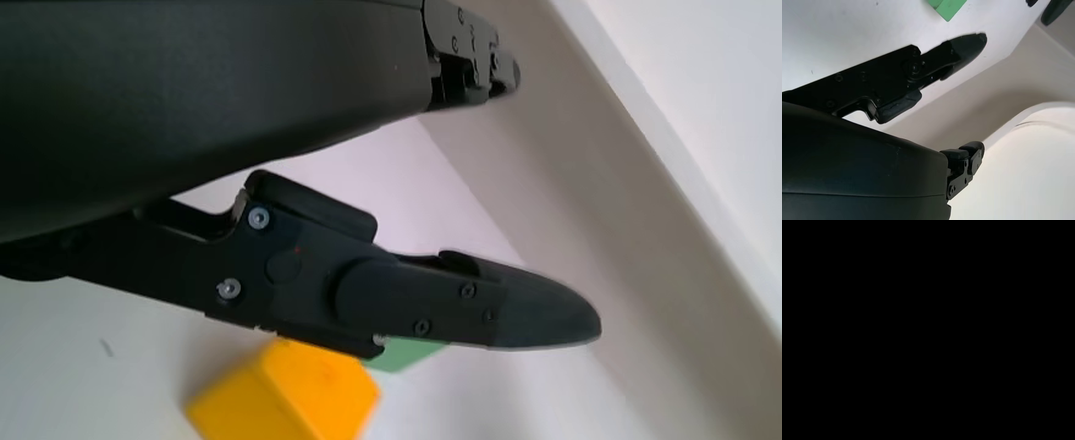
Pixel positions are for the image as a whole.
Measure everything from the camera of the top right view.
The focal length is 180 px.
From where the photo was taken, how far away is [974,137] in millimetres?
917

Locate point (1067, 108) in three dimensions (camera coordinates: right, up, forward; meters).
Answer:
(0.647, 0.010, 0.851)

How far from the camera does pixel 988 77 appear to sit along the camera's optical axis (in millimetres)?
1064

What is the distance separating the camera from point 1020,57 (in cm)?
114.7

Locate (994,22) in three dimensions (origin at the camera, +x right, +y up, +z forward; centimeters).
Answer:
(17.6, 24.9, 50.4)

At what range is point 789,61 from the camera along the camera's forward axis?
9.44 inches

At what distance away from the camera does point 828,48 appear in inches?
10.23

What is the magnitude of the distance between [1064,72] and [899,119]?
110.0 cm

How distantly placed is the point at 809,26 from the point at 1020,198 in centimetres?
95.6

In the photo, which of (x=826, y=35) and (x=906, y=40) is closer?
(x=826, y=35)

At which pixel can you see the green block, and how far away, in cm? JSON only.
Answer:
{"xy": [947, 8], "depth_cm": 27.3}

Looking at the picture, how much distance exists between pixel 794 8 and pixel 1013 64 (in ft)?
3.754

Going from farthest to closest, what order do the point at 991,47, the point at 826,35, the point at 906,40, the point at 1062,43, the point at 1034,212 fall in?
the point at 1062,43, the point at 1034,212, the point at 991,47, the point at 906,40, the point at 826,35

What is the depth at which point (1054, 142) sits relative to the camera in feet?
3.082

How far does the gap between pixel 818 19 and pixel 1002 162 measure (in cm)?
87.9

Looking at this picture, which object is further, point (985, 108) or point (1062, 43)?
point (1062, 43)

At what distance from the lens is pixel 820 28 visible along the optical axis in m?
0.230

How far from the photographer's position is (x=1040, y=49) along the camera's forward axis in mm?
1193
